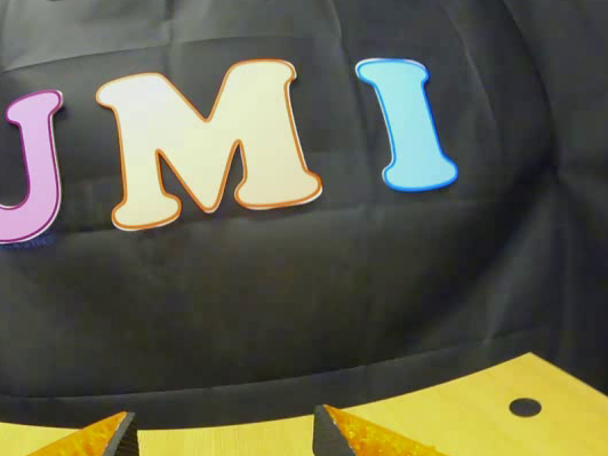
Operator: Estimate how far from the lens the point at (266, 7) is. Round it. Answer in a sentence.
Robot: I'd say 0.63 m.
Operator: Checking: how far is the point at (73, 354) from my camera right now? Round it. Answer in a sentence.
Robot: The point at (73, 354) sits about 0.55 m away.
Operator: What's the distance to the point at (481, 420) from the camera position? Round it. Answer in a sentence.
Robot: It's roughly 0.42 m from the lens.
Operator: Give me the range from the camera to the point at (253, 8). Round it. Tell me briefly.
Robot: 0.62 m, roughly.
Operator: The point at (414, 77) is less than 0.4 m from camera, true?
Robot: no
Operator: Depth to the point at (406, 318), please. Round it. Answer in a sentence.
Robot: The depth is 0.69 m.
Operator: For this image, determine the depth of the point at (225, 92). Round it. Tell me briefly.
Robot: Depth: 0.60 m.
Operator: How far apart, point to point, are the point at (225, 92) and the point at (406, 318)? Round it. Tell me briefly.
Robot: Looks like 0.57 m.
